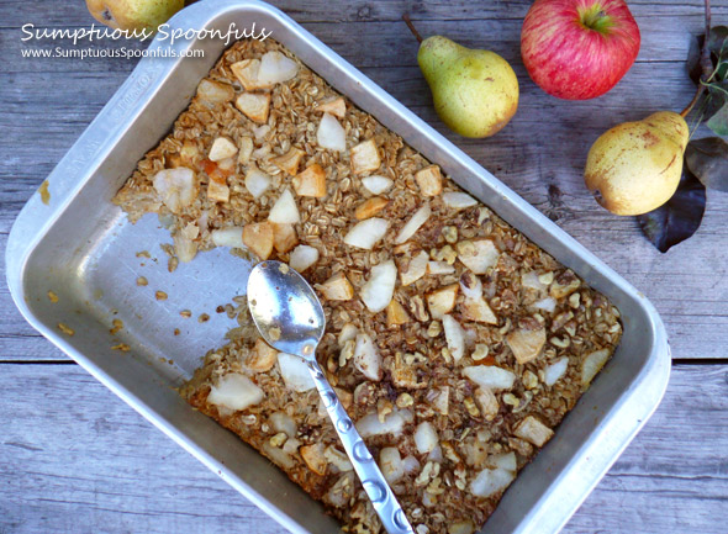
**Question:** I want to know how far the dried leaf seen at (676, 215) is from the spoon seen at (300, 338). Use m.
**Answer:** In the real scene, the dried leaf seen at (676, 215) and the spoon seen at (300, 338) are separated by 0.251 meters, point to point.

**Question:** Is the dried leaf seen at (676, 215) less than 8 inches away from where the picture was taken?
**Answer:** no

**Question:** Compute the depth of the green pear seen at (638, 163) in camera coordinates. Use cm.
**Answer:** Looking through the camera, the green pear seen at (638, 163) is about 45.3 centimeters away.

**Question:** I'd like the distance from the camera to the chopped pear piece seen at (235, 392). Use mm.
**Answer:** The z-distance from the camera to the chopped pear piece seen at (235, 392) is 481 millimeters.

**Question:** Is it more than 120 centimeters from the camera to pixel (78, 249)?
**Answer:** no

